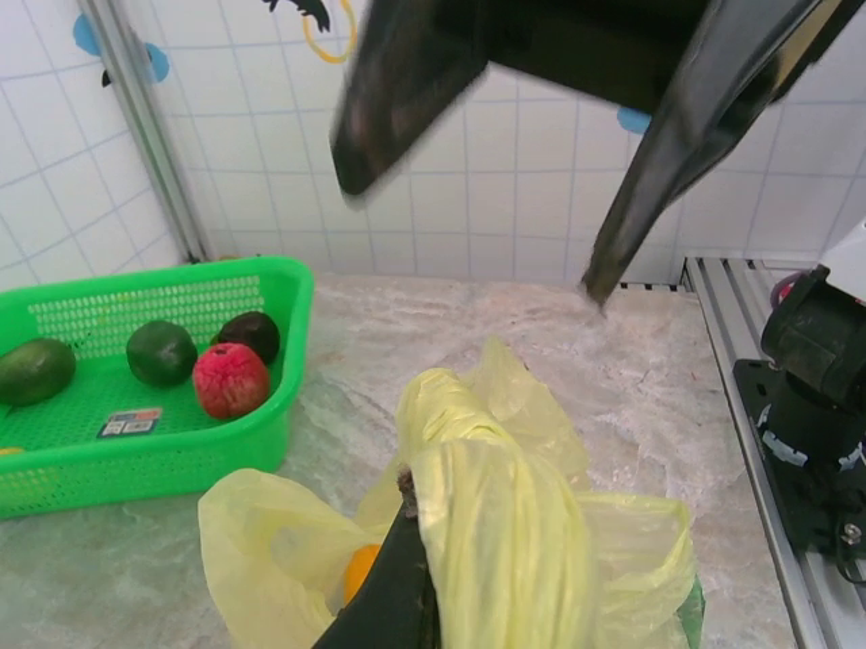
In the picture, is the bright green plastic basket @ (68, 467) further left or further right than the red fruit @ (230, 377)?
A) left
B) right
A
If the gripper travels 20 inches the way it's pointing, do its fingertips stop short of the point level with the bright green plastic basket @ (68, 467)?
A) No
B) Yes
A
